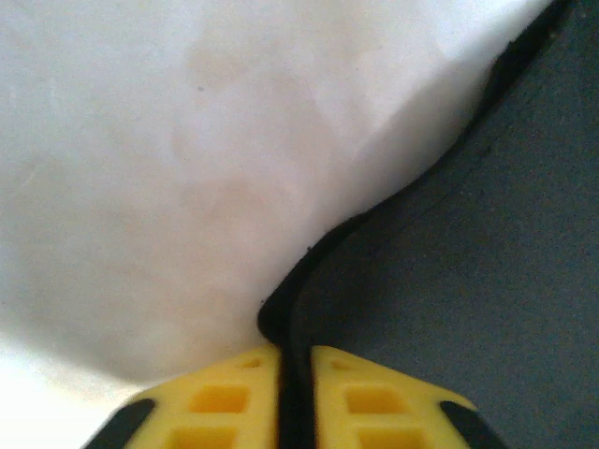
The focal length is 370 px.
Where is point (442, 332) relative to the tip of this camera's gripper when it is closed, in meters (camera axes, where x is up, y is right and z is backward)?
(0.002, 0.045, -0.018)

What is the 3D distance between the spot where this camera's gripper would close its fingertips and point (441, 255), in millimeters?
47

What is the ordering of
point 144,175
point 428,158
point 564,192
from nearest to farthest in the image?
point 144,175
point 428,158
point 564,192

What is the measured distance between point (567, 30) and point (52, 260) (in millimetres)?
116

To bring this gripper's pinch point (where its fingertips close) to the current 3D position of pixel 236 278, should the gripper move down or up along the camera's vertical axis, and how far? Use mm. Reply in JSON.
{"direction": "up", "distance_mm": 23}

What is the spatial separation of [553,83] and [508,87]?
14 mm

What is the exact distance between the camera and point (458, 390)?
13.0 cm

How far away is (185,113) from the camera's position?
0.063m

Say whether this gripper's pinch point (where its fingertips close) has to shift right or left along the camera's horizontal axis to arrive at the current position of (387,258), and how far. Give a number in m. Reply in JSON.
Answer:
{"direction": "right", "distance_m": 0.022}

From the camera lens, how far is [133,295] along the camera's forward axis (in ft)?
0.248

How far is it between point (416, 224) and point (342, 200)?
0.84 inches

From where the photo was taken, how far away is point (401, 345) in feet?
0.351

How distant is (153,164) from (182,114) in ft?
0.033

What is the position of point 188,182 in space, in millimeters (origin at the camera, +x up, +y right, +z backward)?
(8, -20, -69)

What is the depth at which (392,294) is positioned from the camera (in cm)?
9.7

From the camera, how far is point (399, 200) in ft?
0.280

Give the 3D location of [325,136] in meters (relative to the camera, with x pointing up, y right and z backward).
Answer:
(0.018, 0.006, -0.074)

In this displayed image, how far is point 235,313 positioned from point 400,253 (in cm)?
4.3

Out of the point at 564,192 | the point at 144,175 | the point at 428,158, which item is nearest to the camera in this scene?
the point at 144,175

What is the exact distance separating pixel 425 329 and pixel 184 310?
0.070 metres

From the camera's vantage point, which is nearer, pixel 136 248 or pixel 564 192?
pixel 136 248

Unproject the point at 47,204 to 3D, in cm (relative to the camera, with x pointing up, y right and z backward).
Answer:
(0.4, -4.2, -6.2)

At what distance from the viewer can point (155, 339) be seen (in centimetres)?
8.3

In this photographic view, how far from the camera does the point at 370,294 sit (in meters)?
0.094

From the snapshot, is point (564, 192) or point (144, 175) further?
point (564, 192)

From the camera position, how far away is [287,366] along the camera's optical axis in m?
0.086
